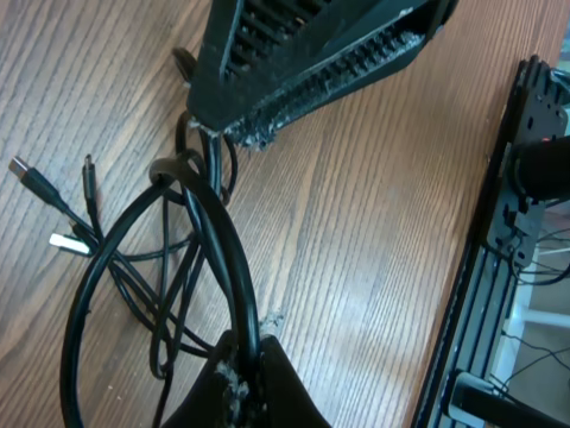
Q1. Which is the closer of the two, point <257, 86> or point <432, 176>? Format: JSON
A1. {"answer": "point <257, 86>"}

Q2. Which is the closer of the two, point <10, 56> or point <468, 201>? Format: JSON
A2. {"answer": "point <10, 56>"}

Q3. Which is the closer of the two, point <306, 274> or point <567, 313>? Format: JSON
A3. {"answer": "point <306, 274>"}

